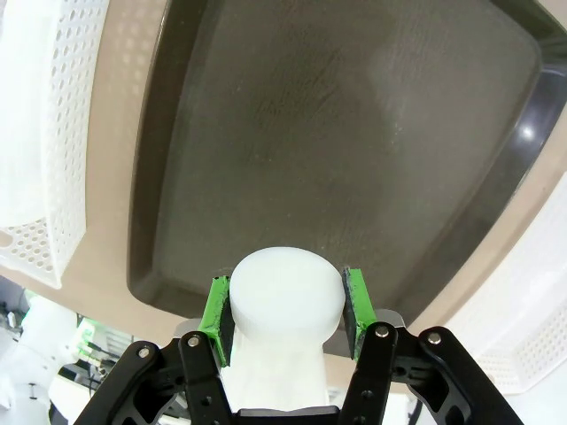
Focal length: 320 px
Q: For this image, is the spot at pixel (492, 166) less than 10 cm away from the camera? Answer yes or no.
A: no
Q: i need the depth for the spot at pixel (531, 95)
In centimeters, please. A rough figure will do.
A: The spot at pixel (531, 95) sits about 19 cm away.
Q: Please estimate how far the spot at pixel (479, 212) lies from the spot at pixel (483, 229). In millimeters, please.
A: Looks like 16 mm.
